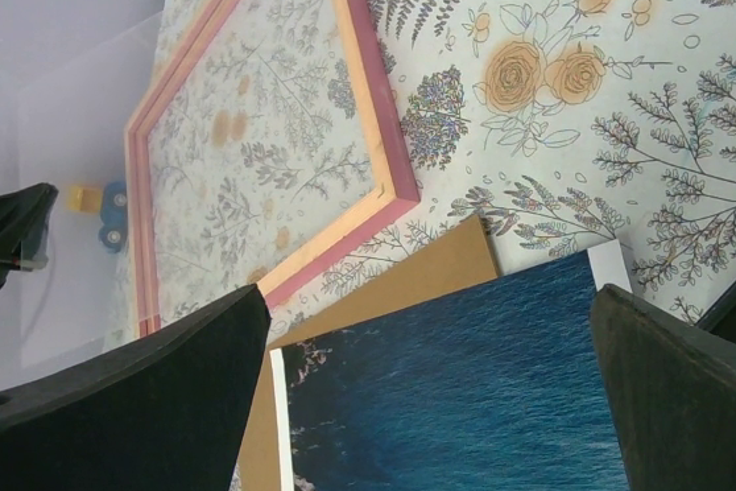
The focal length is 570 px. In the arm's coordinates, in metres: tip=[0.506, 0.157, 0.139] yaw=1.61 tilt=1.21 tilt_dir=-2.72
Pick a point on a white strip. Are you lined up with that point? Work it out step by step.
White strip: at (286, 454)
Where the gripper would land if lowered straight down: (648, 308)
Offset right in the picture ≈ -0.277 m
Offset up in the picture ≈ -0.097 m
Picture right, in the arm's axes = (cos(yaw), sin(yaw)) = (cos(1.61), sin(1.61)) = (-0.039, 0.999)
Picture up, in the arm's axes = (-sin(yaw), cos(yaw)) = (-0.999, -0.039)
Move = offset right × picture right + offset up × picture up = -0.277 × (-0.039, 0.999) + (-0.097) × (-0.999, -0.039) = (0.108, -0.273) m
Goal = tip + move = (0.506, 0.157) + (0.108, -0.273) = (0.614, -0.116) m
Distance to move = √(0.108² + (-0.273)²) = 0.294 m
Lined up (within 0.02 m)? 0.294 ≥ 0.02, so no
